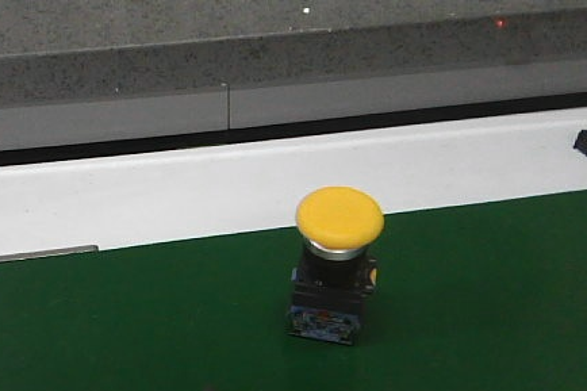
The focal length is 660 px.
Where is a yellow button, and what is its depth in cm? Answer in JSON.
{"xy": [337, 217], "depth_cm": 28.5}
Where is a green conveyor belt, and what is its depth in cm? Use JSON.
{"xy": [499, 307], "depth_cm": 35.0}
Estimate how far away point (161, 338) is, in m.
0.348
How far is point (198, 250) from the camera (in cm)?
38.9
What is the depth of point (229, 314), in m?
0.356
